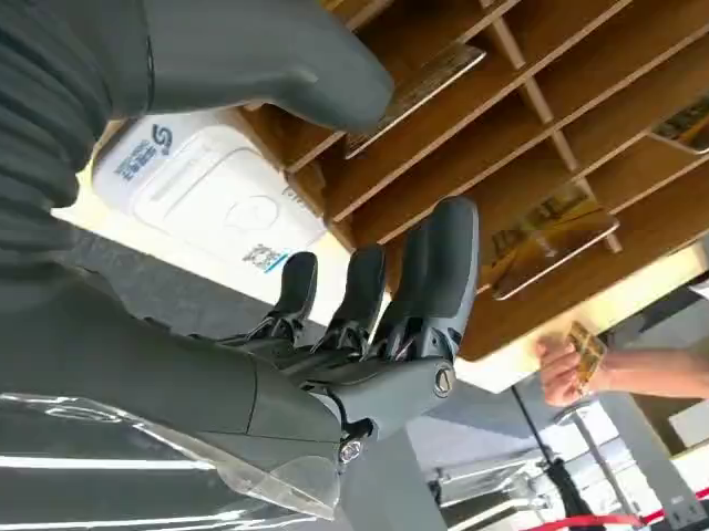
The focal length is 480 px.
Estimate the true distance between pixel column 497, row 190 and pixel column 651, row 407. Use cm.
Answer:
222.1 centimeters.
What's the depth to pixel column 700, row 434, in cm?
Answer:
180.5 centimeters.
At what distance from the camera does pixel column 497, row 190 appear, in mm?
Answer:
222 millimeters.
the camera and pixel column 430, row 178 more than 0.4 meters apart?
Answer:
No.
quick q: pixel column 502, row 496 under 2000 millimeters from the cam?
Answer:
No.
